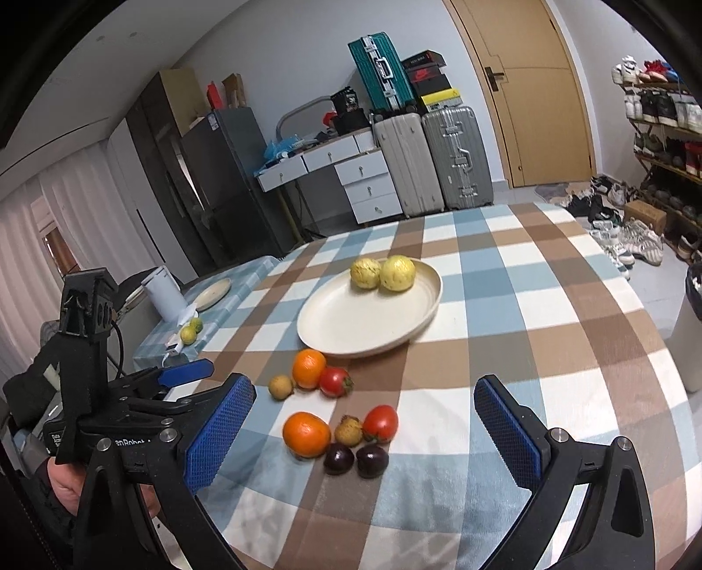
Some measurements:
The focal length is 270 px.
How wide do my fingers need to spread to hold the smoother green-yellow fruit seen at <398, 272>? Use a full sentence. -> The width of the smoother green-yellow fruit seen at <398, 272> is 4.8 cm.
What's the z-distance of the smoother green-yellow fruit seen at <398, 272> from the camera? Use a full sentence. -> The depth at the smoother green-yellow fruit seen at <398, 272> is 35.2 cm.
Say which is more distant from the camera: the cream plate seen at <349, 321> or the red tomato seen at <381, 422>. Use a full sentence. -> Of the two, the cream plate seen at <349, 321> and the red tomato seen at <381, 422>, the farther is the cream plate.
